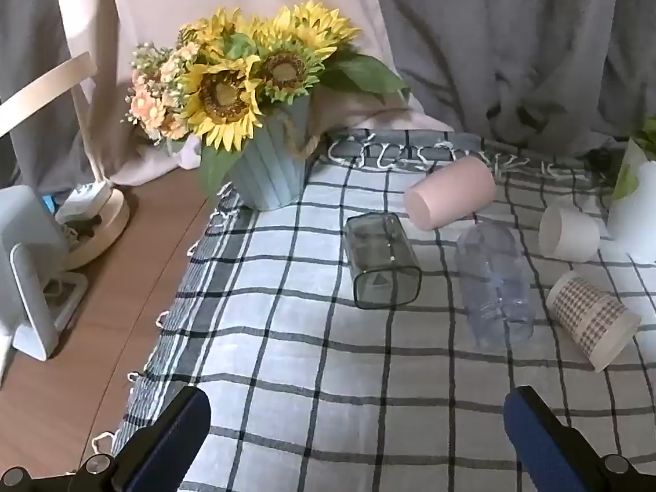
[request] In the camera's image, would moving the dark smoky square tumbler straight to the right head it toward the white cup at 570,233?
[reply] yes
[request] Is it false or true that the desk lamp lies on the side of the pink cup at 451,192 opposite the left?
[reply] false
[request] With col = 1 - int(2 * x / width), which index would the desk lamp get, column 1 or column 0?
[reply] column 1
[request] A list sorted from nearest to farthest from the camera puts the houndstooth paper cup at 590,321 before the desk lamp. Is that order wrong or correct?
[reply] correct
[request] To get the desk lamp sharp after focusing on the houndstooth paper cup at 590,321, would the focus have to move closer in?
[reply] no
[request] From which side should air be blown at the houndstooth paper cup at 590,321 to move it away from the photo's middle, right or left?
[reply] left
